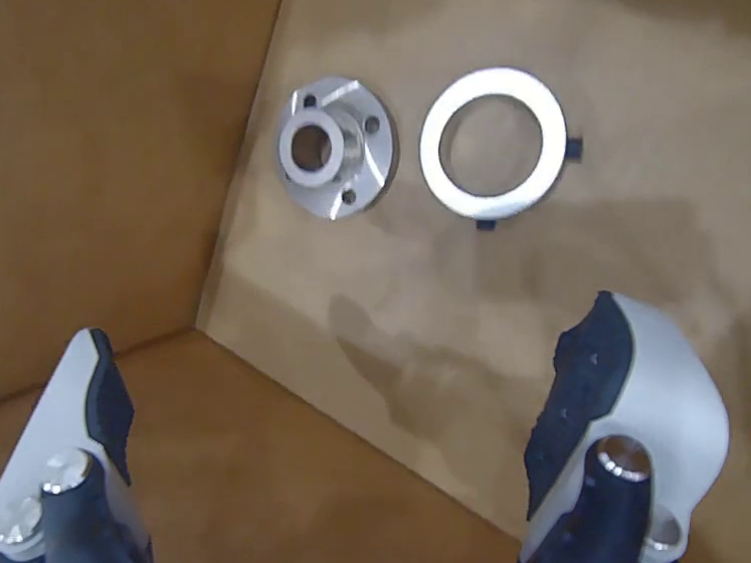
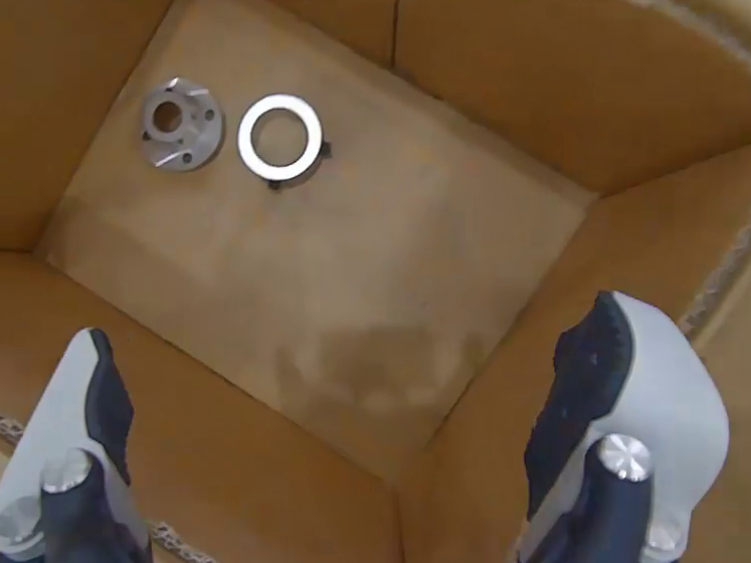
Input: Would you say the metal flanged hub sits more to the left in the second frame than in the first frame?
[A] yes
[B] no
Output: A
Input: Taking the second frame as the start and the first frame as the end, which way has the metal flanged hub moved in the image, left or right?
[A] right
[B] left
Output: A
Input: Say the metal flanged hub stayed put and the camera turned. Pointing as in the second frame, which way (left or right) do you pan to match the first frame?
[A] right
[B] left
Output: B
